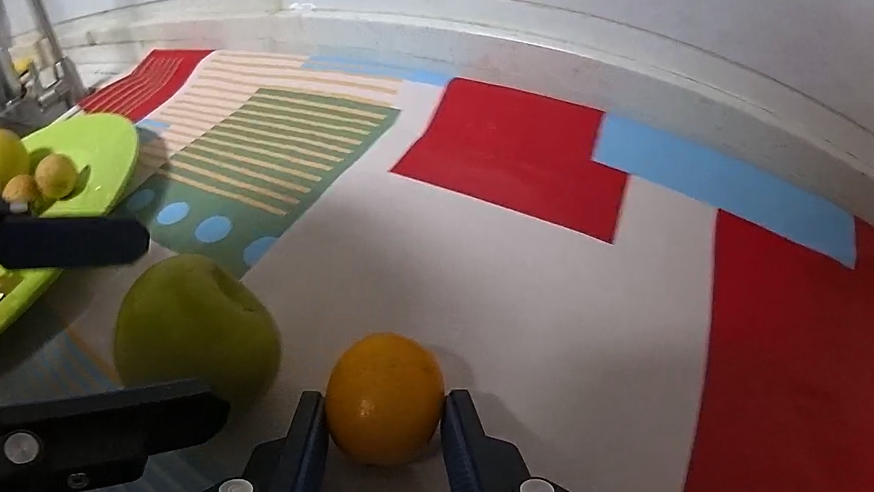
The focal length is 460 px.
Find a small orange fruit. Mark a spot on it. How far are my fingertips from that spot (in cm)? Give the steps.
Where the fingertips would meet: pixel (387, 406), depth ≈ 12.9 cm
Small orange fruit: pixel (383, 404), depth ≈ 10.4 cm
Ahead = object depth − fingertip depth = 10.4 − 12.9 = -2.5 cm
Right of the fingertips ≈ -0.1 cm
Down from the fingertips ≈ -0.7 cm
Total distance = √(ahead² + right² + down²) = √((-2.5)² + (-0.1)² + (-0.7)²) = 2.6 cm
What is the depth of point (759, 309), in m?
0.140
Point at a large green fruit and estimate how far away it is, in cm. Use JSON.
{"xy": [184, 320], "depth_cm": 10.5}
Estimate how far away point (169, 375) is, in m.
0.105
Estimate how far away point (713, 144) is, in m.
0.187
